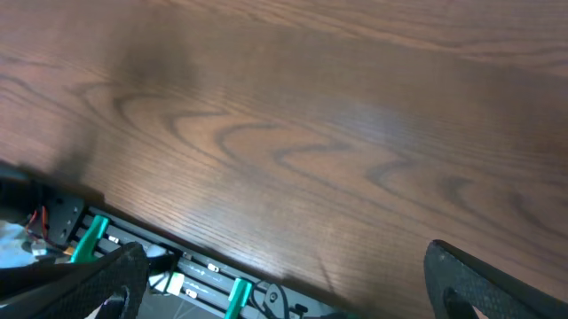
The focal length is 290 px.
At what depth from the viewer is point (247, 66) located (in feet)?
1.562

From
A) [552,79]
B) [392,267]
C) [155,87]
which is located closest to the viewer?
[392,267]

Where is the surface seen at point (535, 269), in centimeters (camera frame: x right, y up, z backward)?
(29.4, -12.9, -33.0)

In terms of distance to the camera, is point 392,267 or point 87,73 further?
point 87,73

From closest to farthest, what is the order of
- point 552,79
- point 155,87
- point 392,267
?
point 392,267 → point 552,79 → point 155,87

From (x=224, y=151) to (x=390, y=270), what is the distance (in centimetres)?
28.1

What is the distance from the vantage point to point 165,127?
18.52 inches

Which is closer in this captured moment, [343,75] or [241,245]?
[241,245]

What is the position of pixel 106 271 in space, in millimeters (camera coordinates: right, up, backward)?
(-46, -30, -74)

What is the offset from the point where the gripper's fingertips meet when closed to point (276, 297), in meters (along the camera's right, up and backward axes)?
(-0.006, -0.132, -0.249)

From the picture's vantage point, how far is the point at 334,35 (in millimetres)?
464

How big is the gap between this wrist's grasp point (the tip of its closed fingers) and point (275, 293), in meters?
0.282

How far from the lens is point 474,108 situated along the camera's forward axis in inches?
15.49

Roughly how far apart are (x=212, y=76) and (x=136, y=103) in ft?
0.465

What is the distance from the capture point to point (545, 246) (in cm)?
33.5

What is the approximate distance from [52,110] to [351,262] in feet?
1.890

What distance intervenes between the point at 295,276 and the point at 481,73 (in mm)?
385

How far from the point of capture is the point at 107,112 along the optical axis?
499 millimetres

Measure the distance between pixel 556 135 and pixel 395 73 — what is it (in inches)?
8.47

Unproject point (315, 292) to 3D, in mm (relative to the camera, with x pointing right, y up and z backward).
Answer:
(43, -171, -363)

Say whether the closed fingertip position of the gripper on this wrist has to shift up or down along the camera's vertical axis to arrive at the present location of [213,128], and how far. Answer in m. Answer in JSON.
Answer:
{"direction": "up", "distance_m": 0.081}

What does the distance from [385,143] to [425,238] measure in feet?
0.440

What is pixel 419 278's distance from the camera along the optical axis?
34.8 cm

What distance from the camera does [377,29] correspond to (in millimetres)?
453

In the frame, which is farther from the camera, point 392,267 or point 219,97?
point 219,97

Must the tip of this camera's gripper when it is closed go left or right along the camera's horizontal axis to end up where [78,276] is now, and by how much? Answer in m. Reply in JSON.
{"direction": "left", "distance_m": 0.049}

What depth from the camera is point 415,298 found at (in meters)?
0.342
